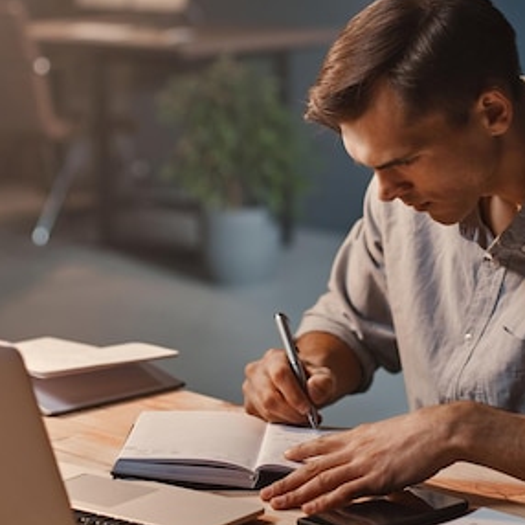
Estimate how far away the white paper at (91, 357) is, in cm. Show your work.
Edges: (29, 373), (176, 350)
Real size ≈ 20.7 cm
Apparent size = √((176 − 29)² + (373 − 350)²) = 149 px
Focal length ≈ 1590 px
Distance from the camera = focal length × real size / apparent size = 1590 × 20.7 / 149 = 220.9 cm
